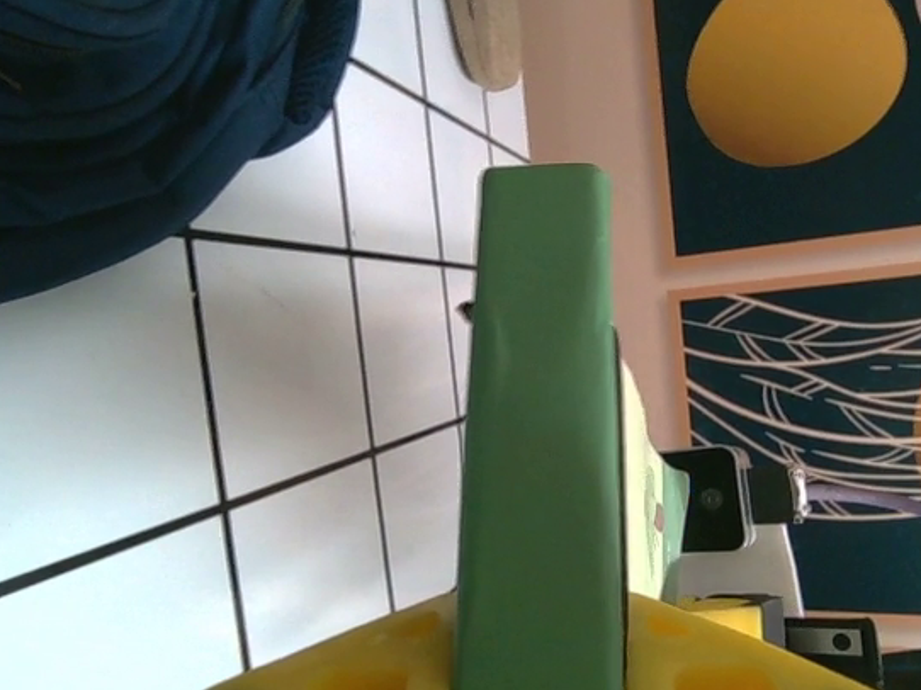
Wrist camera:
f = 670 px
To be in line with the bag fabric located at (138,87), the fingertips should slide 8.8 cm left.
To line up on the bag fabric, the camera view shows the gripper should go up.
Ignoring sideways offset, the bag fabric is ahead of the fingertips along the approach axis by 9.4 cm.
